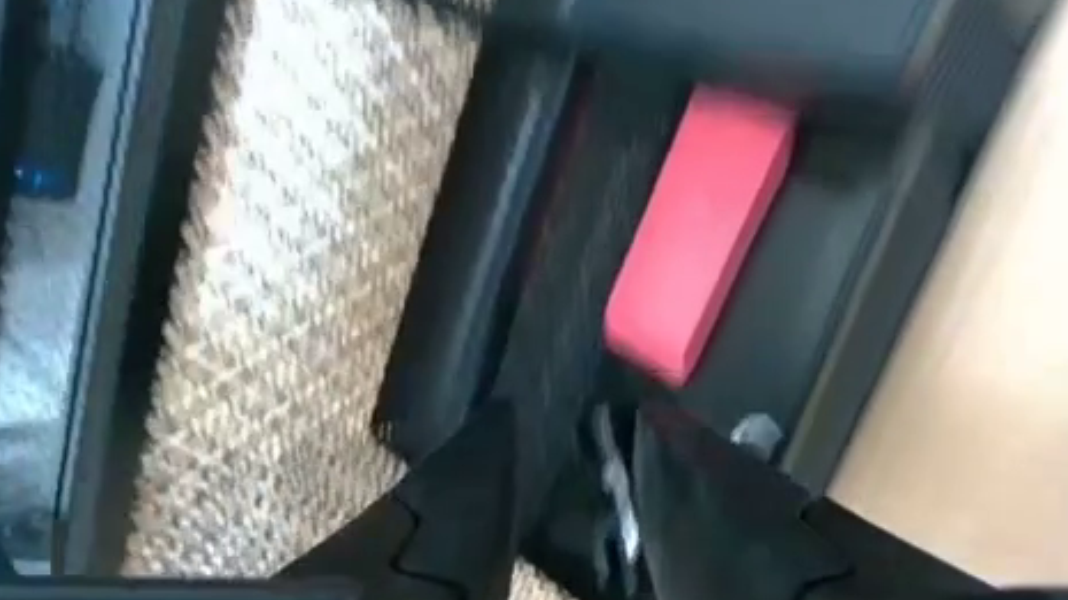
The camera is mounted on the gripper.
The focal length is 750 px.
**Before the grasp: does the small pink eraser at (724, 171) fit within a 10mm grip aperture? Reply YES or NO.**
NO.

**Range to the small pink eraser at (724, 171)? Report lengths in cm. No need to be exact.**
About 14cm.

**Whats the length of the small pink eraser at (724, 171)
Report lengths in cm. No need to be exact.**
About 5cm.

